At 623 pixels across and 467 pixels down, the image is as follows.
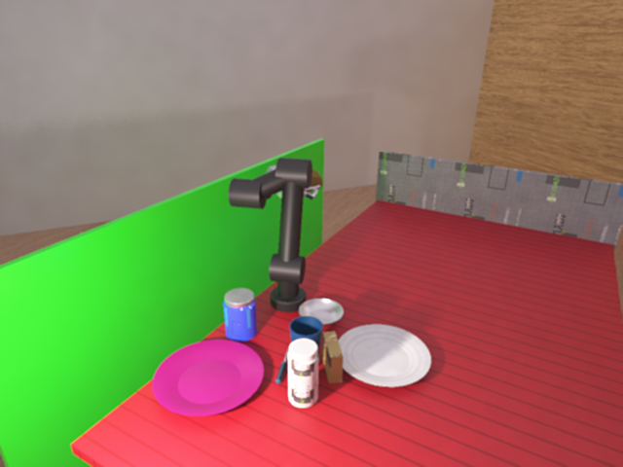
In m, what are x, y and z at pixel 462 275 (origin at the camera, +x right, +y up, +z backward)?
(0.509, -0.142, -1.507)

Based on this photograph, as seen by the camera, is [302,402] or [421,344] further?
[421,344]

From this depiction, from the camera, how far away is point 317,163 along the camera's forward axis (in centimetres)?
221.7

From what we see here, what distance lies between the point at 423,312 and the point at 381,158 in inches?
38.49

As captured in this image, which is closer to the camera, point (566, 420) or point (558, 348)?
point (566, 420)

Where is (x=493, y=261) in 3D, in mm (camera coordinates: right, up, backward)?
(650, -99, -1606)

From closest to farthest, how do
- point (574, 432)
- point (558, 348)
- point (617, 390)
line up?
point (574, 432), point (617, 390), point (558, 348)

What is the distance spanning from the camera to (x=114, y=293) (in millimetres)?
1284

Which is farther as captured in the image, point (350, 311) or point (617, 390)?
point (350, 311)

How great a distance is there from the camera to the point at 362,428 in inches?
36.36

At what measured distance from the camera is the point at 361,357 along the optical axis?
111.8 centimetres

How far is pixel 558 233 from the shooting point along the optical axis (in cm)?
182.9

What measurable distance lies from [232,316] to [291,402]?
0.275 metres

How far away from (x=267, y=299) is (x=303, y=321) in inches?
11.73

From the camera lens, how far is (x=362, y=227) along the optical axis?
1872 millimetres

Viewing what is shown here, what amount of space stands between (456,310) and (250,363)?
0.625m

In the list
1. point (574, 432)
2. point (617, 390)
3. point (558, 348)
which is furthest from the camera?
point (558, 348)

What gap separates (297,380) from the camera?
937 millimetres

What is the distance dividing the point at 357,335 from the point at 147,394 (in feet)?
1.738

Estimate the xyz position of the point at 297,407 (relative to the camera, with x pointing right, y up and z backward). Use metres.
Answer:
(-0.031, -0.377, -0.974)

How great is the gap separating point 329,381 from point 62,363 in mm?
714

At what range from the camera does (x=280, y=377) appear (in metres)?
1.041

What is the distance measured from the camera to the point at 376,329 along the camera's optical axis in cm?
120.6
